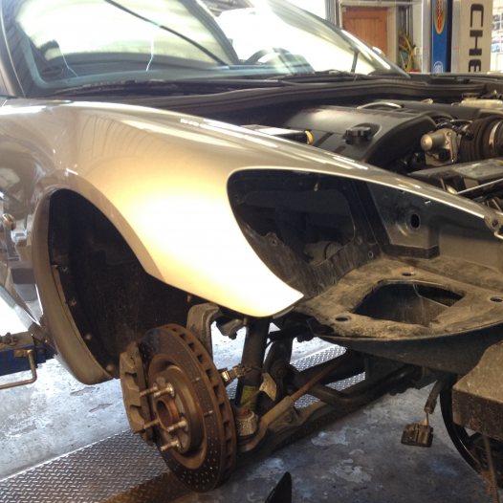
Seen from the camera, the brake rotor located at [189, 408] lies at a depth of 1.6 m.
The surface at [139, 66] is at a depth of 2.2 m.
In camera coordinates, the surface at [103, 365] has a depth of 2.0 m.
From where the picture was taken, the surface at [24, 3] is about 2.2 m away.
